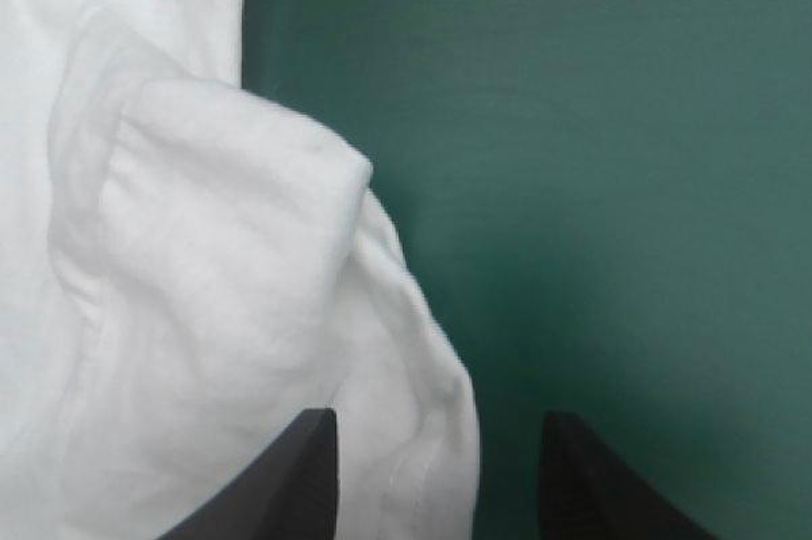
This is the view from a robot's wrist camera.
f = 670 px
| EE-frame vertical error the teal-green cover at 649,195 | Up 40 millimeters. |
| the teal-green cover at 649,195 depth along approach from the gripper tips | 39 millimeters. |
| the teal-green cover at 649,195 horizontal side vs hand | Right. |
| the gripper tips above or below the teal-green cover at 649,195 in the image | Below. |
